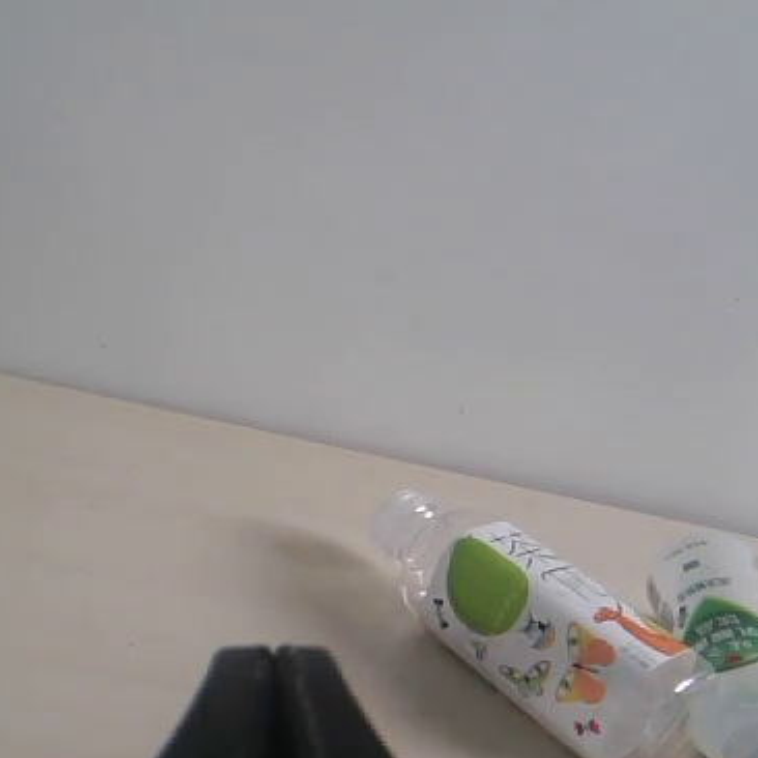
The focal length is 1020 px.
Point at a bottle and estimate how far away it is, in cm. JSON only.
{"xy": [587, 667], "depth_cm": 44.4}
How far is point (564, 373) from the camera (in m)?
0.729
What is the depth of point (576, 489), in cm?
77.6
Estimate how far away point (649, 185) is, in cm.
66.4
